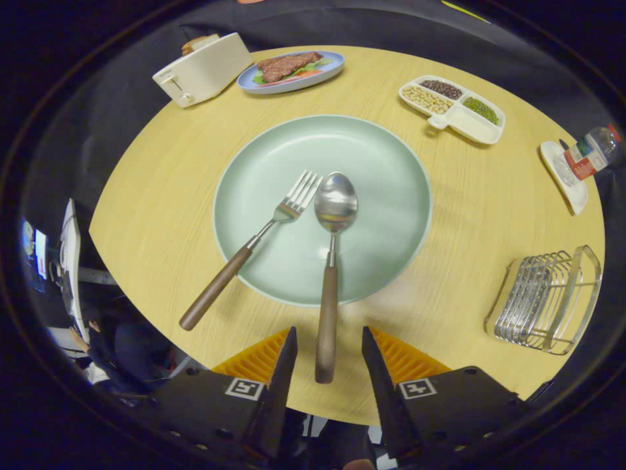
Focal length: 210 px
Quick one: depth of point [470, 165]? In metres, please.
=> 0.186
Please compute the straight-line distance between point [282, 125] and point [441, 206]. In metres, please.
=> 0.200
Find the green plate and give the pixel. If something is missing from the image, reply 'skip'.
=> [383, 163]
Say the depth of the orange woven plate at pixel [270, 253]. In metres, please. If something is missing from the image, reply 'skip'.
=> skip
